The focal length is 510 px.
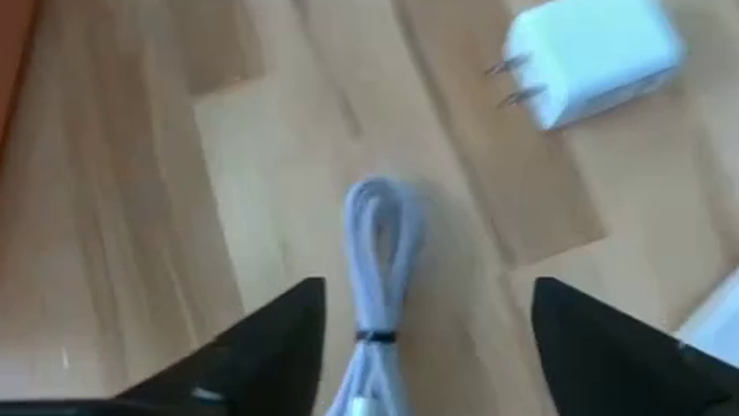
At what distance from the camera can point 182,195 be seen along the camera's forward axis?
7.93 inches

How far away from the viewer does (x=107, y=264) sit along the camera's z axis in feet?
0.647

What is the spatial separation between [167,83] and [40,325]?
0.105 m

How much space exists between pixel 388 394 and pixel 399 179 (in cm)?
7.8

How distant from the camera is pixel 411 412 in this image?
17.3 cm

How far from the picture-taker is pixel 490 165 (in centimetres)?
19.3

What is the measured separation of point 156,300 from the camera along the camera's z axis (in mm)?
192

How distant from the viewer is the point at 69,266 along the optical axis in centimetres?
19.8

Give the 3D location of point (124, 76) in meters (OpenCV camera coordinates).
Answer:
(-0.102, -0.055, 0.218)

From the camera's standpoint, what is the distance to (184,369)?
68mm

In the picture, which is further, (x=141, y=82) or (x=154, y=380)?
(x=141, y=82)

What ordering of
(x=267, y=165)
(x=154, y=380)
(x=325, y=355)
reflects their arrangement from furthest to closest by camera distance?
(x=267, y=165), (x=325, y=355), (x=154, y=380)

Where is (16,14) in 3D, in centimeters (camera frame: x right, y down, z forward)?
(-13.7, -7.5, 20.4)

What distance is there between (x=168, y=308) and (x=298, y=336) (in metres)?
0.125

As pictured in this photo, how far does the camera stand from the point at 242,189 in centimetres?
20.0

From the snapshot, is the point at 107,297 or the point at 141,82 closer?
the point at 107,297

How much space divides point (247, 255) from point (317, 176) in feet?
0.131

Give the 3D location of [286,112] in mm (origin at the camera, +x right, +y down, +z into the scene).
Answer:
(-33, -38, 206)

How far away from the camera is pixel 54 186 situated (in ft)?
0.681

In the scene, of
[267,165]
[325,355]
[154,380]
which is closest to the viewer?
[154,380]

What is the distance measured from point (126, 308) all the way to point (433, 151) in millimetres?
130

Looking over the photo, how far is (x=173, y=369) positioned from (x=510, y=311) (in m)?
0.135
